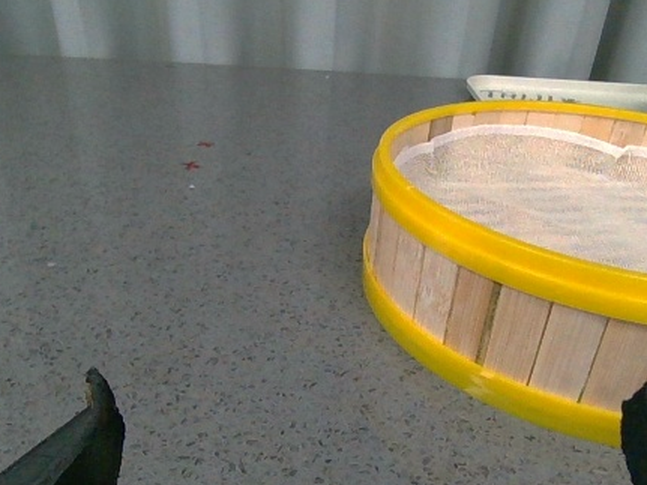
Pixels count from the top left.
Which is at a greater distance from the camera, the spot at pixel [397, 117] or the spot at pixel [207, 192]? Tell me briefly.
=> Probably the spot at pixel [397, 117].
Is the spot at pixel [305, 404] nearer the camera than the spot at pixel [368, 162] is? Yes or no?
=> yes
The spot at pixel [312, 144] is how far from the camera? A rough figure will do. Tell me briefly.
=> Estimated at 490 mm.
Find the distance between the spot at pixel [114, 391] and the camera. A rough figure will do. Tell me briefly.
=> The camera is 220 mm from the spot at pixel [114, 391].
